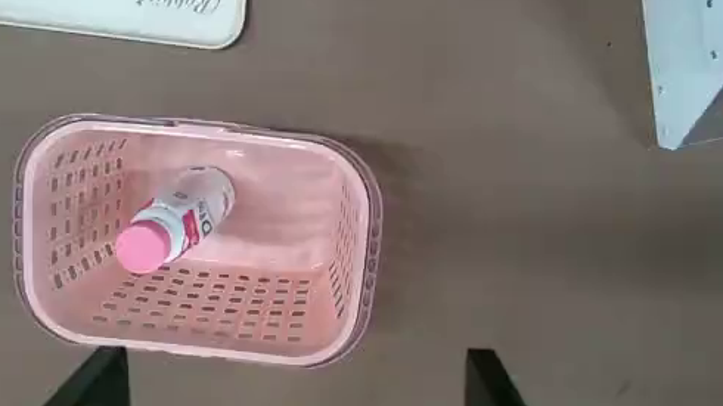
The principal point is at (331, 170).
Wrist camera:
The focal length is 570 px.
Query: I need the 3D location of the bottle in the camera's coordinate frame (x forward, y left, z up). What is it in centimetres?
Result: 49.4, 12.2, -3.1
